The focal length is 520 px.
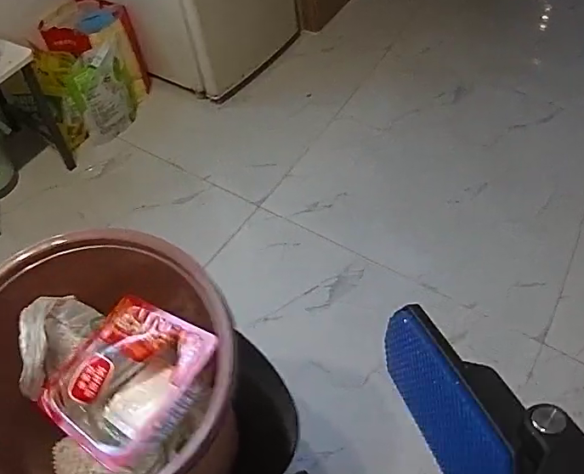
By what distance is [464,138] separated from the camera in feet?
4.721

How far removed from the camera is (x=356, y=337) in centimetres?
111.7

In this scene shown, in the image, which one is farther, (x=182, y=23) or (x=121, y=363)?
(x=182, y=23)

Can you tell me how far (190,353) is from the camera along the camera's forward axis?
414 mm

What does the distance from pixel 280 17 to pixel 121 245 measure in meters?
1.427

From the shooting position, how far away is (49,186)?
1.454 m

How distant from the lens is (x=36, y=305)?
445 millimetres

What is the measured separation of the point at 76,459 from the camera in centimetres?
40.0

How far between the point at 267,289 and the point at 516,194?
0.701 metres

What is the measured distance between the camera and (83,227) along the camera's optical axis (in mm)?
1353

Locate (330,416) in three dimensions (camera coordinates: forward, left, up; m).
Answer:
(1.017, -0.089, -0.362)

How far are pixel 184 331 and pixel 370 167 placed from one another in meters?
1.057

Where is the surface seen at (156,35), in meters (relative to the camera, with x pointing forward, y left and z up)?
(1.509, 0.410, 0.629)

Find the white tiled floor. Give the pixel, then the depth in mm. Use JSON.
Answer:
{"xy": [429, 175], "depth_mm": 1373}

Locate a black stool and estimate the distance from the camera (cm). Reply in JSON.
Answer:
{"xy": [263, 434], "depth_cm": 58.5}

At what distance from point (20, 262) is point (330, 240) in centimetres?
90.8

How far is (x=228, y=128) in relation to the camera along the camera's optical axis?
5.049ft

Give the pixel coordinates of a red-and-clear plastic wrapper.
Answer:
(127, 383)

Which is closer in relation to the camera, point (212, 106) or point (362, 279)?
point (362, 279)

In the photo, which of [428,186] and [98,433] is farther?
[428,186]

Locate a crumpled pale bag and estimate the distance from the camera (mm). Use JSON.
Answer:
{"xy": [51, 332], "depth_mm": 440}
